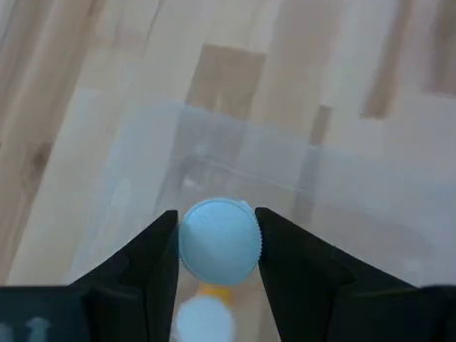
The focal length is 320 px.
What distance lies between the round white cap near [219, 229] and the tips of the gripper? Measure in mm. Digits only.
16
